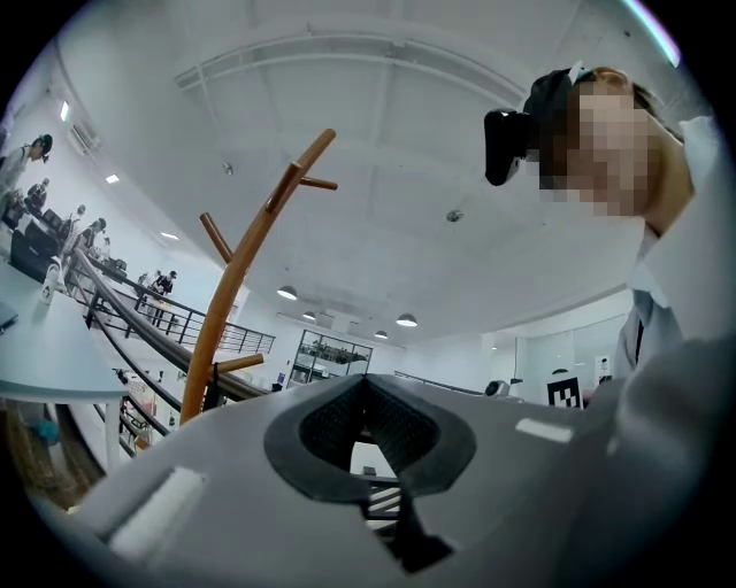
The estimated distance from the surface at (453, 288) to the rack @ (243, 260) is 4.57 meters.
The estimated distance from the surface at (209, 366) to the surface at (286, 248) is 4.66 meters.
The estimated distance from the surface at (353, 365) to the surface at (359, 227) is 5.81 meters.
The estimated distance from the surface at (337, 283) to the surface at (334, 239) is 1.76 meters.
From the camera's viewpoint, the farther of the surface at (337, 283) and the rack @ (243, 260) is the surface at (337, 283).
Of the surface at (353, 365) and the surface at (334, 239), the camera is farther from the surface at (353, 365).
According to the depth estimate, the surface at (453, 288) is 4.08 meters from the camera.
